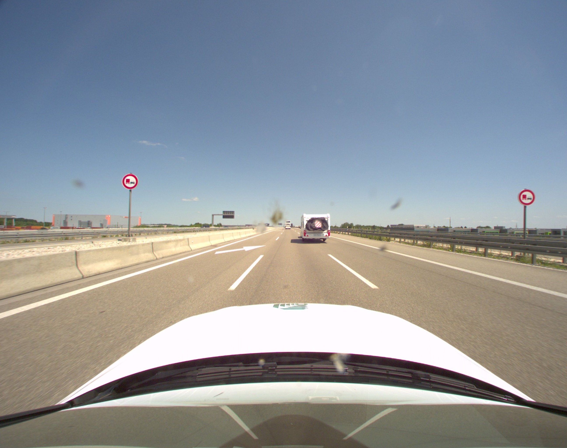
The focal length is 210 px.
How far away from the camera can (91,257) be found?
6.83 meters

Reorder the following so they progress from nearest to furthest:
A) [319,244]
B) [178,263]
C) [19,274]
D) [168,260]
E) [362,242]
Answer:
[19,274], [178,263], [168,260], [319,244], [362,242]

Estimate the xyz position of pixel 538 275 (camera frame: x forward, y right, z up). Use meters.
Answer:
(6.16, 7.30, -1.51)

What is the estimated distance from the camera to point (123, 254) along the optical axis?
8.16 meters

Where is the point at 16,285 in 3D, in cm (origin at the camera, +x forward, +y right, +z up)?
(486, -621, -142)

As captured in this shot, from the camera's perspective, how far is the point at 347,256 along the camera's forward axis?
1040cm

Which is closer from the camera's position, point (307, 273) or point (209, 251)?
point (307, 273)

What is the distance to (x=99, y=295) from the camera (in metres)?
4.73

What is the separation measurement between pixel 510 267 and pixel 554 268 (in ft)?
4.30

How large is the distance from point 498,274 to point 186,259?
1158cm

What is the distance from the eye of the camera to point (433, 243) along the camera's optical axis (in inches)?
621

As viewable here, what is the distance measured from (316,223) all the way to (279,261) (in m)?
7.86

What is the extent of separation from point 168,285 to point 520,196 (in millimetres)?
14717

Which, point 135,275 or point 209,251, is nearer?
point 135,275

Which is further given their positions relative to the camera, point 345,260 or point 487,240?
point 487,240

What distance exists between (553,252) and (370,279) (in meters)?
7.36

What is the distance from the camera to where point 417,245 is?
1648 cm

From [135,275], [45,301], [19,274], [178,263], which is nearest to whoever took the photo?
[45,301]

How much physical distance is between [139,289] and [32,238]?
84.8 feet

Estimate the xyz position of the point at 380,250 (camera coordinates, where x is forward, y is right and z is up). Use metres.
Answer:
(12.67, 5.56, -1.63)

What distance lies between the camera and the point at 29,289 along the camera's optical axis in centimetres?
502

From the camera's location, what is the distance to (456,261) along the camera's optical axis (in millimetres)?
8704

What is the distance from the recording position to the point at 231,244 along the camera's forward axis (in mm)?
18339
